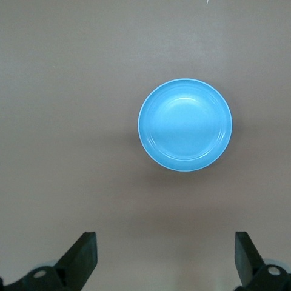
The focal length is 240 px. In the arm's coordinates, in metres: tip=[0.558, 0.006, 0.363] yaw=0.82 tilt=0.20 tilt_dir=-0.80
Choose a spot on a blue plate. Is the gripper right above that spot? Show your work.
Blue plate: pixel (184, 124)
Going straight down, the gripper lands at: (178, 129)
Gap right in the image: about 0.014 m
Gap up in the image: about 0.009 m
Image right, in the arm's axes = (cos(yaw), sin(yaw)) = (cos(0.82), sin(0.82)) = (0.682, 0.731)
Image up, in the arm's axes = (-sin(yaw), cos(yaw)) = (-0.731, 0.682)
Move = gap right * image right + gap up * image up = 0.014 * (0.682, 0.731) + 0.009 * (-0.731, 0.682) = (0.003, 0.016) m
Target = tip + move = (0.558, 0.006) + (0.003, 0.016) = (0.561, 0.022) m
Distance to move = sqrt(0.003^2 + 0.016^2) = 0.016 m
Lined up (within 0.02 m)? 0.016 < 0.02, so yes
